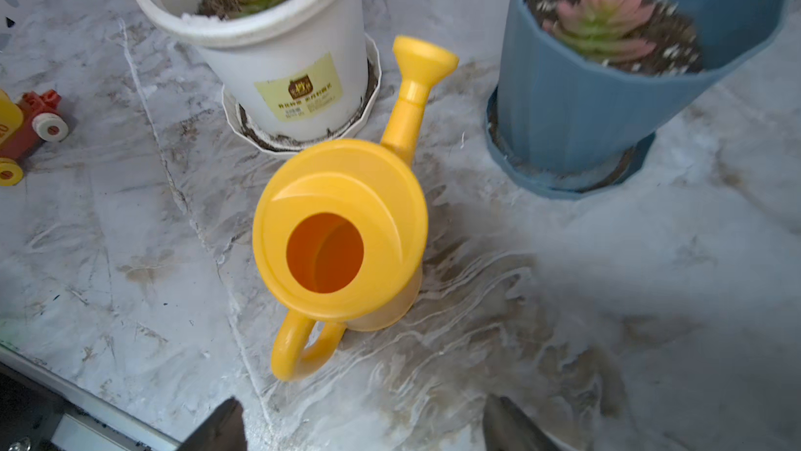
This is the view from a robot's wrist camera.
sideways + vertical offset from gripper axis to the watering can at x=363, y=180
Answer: 4 mm to the left, 31 mm up
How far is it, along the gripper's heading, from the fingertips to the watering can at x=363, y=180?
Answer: 103 mm
